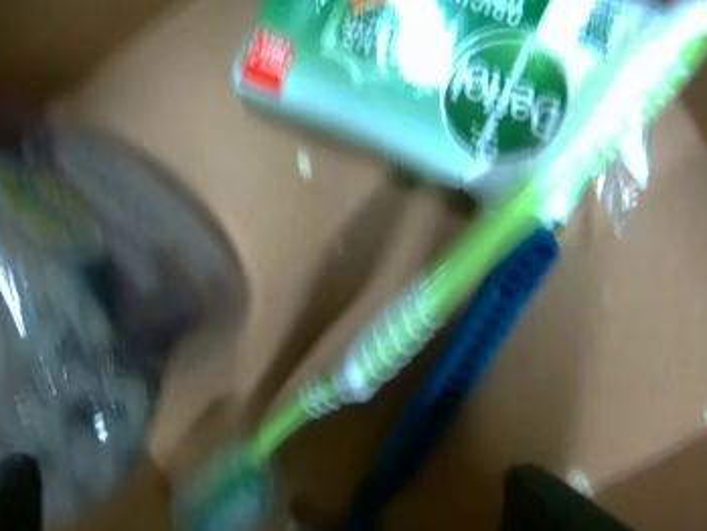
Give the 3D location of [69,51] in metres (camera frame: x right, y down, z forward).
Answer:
(-0.070, -0.053, 0.153)

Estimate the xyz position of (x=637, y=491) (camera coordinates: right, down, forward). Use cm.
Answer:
(7.9, 6.4, 19.6)

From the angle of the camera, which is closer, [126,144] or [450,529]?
[126,144]

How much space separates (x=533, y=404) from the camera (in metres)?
0.20

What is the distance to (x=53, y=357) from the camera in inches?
3.59

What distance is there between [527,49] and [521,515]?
4.01 inches

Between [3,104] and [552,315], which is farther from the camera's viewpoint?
[552,315]

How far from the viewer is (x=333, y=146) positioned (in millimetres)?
185

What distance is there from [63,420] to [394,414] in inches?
4.73

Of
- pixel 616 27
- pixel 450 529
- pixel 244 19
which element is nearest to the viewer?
pixel 616 27

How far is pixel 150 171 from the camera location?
0.581 feet

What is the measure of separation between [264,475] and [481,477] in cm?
6.5

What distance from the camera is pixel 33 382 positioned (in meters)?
0.09

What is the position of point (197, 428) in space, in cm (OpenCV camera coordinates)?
(-4.9, 5.1, 20.2)

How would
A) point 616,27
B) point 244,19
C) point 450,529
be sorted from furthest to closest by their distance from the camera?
point 450,529, point 244,19, point 616,27

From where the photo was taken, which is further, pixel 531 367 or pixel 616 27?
pixel 531 367

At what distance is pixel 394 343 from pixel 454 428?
0.05 meters

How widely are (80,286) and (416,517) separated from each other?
142 mm

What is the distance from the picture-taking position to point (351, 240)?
0.19m

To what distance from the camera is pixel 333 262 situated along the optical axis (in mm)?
191

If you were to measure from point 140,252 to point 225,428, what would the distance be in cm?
9.1

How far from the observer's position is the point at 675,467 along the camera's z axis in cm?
19.5

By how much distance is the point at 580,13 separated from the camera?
0.491ft
